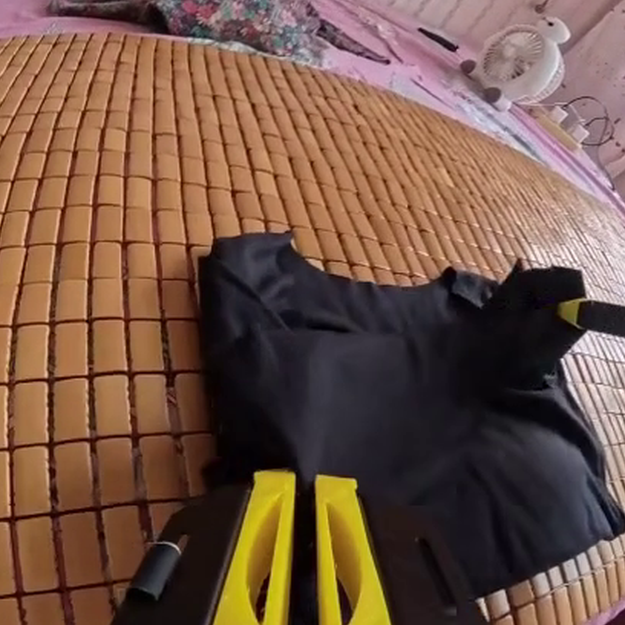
Input: Depth difference? the point at [146, 111] vs. the point at [62, 478]. (Unit: inches)
Output: About 9.9 inches.
Input: Under 20 inches from the camera, the point at [241, 287]? Write 1 for yes and 0 for no.
Output: 1
Input: What's nearer the camera in this picture, the point at [166, 238] or the point at [80, 494]?
Output: The point at [80, 494].
Input: Which is farther away in this picture, the point at [150, 255] or the point at [497, 251]?
Output: The point at [497, 251].
Input: Give an estimate of the distance between the point at [497, 251] and the point at [146, 111]. (Unit: inches)
Output: About 17.9 inches.
Input: The point at [80, 494] is how far from the point at [62, 478]? (Unit: inches)
Output: About 0.6 inches.
